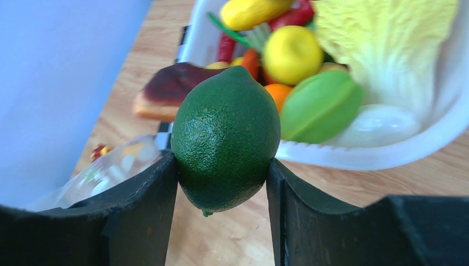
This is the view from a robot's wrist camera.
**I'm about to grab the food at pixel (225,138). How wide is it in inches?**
Approx. 2.4 inches

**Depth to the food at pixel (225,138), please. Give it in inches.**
Approx. 4.6 inches

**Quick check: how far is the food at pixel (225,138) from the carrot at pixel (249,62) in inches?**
Approx. 9.6 inches

